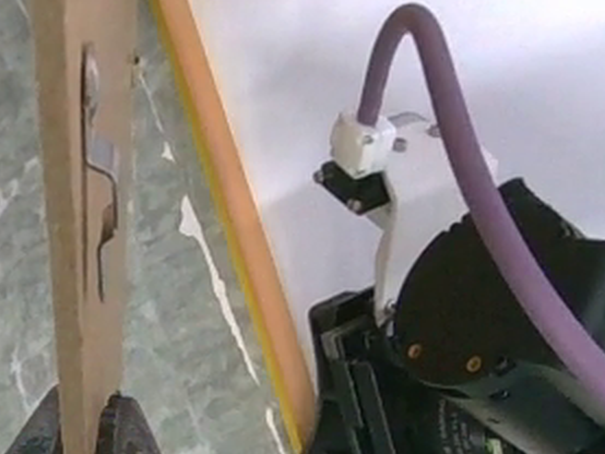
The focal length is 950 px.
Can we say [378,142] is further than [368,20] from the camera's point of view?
No

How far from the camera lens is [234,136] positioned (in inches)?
19.30

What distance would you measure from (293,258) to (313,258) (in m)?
0.010

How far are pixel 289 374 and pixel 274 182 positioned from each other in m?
0.098

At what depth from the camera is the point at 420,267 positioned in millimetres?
277

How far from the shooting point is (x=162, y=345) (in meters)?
0.461

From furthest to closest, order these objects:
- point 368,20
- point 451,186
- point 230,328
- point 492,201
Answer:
point 368,20 > point 230,328 > point 451,186 > point 492,201

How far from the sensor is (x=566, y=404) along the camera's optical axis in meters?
0.250

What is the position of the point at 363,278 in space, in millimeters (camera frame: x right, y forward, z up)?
(29, 494, -27)

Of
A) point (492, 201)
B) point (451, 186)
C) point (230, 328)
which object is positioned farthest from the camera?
point (230, 328)

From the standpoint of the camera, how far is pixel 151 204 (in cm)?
47.3

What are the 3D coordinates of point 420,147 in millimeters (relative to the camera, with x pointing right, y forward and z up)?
(40, 351, 28)

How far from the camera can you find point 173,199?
0.476 metres

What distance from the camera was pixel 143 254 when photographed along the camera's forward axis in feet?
1.532

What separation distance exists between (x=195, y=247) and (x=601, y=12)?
0.849ft

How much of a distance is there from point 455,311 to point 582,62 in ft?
1.062

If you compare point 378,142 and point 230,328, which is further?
point 230,328

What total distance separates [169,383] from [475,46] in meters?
0.242

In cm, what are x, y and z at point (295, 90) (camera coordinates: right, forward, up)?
(-0.6, 50.2, 7.0)

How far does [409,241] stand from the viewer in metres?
0.340

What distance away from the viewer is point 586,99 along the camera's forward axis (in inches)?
21.36

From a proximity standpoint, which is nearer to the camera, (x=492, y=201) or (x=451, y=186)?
(x=492, y=201)

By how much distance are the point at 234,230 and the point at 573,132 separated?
19.3cm
